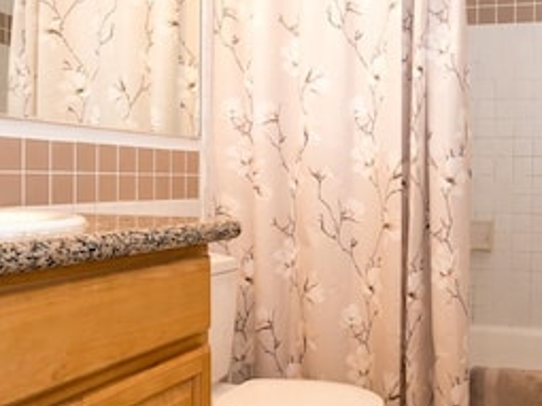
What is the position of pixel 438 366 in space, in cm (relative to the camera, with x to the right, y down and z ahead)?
(50, 49, 185)

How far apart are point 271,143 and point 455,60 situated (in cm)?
64

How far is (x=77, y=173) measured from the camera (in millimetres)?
1731

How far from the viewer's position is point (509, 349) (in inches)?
101

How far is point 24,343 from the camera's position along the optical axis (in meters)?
0.91

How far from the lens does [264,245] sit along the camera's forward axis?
6.85 feet

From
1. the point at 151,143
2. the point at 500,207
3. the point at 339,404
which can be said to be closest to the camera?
the point at 339,404

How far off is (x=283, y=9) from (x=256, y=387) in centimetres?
114

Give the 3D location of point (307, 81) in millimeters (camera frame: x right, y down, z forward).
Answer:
(122, -375, 1993)

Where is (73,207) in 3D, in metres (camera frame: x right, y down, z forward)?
(-0.46, 0.01, 1.70)

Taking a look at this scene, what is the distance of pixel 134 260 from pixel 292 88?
3.52ft

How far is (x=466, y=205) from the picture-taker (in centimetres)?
181

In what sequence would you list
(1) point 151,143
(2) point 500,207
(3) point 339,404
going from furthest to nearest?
(2) point 500,207
(1) point 151,143
(3) point 339,404

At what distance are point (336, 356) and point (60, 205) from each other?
0.90 metres

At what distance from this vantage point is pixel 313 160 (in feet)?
6.55

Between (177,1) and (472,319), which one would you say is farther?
(472,319)

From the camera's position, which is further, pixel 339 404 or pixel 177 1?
pixel 177 1

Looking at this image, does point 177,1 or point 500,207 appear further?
point 500,207

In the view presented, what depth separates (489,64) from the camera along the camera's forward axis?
264 centimetres

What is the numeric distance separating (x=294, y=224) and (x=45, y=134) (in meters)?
0.75

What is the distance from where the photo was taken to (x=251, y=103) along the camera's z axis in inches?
82.3

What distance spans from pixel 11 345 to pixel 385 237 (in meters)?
1.21

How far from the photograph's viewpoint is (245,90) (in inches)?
83.0
